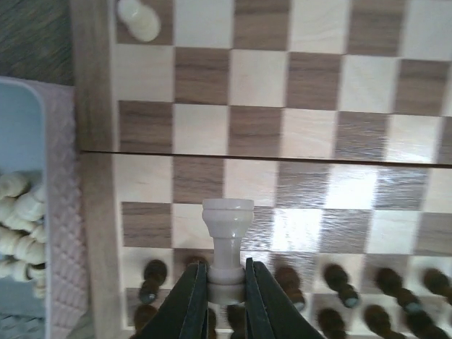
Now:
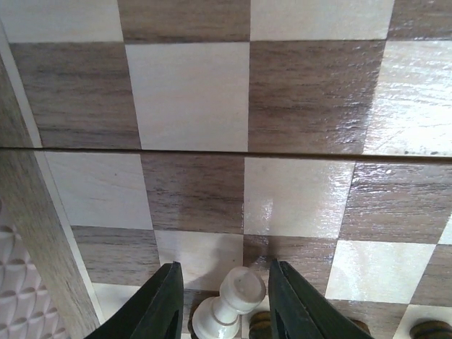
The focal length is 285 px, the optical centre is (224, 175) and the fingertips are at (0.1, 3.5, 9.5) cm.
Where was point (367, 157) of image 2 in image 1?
[282, 159]
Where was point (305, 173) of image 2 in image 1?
[254, 167]
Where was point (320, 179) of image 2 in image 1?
[261, 171]
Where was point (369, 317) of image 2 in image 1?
[297, 265]
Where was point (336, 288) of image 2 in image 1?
[275, 243]
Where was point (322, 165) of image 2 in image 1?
[261, 162]
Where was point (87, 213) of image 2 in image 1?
[134, 193]
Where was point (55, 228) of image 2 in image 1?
[110, 204]
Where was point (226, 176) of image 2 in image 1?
[216, 169]
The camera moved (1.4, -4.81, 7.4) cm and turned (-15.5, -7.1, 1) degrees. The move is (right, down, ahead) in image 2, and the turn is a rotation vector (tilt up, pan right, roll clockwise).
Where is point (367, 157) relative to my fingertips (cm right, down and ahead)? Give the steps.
In image 1: (282, 159)
Lens distortion: small
Corrected for the turn = (282, 159) rotated by (15.5, 7.1, -1) degrees = (324, 75)
Disparity in y = 75 − 157 = -82 px
Pixels from centre = 75 − 175 = -100 px
Depth = (focal length × move down − pixels from centre × move ahead) / disparity = (285 × (-4.81) − (-100) × 7.4) / (-82) = (-1370.85 − (-740)) / (-82) = -630.85 / (-82) = 7.7 cm
Right of the camera = (x − centre x) × depth / focal length = (367 − 224) × 7.7 / 285 = 3.9 cm
Down from the camera = (y − centre y) × depth / focal length = (157 − 175) × 7.7 / 285 = -0.5 cm
From the fingertips = (right, down, depth) − fingertips = (3.9, -0.5, 7.7) − (0.1, 3.5, 9.5) = (3.8, -4.0, -1.8) cm
Between the fingers? no
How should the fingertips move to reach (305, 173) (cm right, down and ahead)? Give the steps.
In image 1: (254, 167)
Lens distortion: small
Corrected for the turn = (254, 167) rotated by (15.5, 7.1, -1) degrees = (292, 85)
Disparity in y = 85 − 173 = -88 px
Pixels from centre = 85 − 175 = -90 px
Depth = (focal length × move down − pixels from centre × move ahead) / disparity = (285 × (-4.81) − (-90) × 7.4) / (-88) = (-1370.85 − (-666)) / (-88) = -704.85 / (-88) = 8.0 cm
Right of the camera = (x − centre x) × depth / focal length = (305 − 224) × 8.0 / 285 = 2.3 cm
Down from the camera = (y − centre y) × depth / focal length = (173 − 175) × 8.0 / 285 = -0.1 cm
From the fingertips = (right, down, depth) − fingertips = (2.3, -0.1, 8.0) − (0.1, 3.5, 9.5) = (2.2, -3.6, -1.5) cm
Between the fingers? no
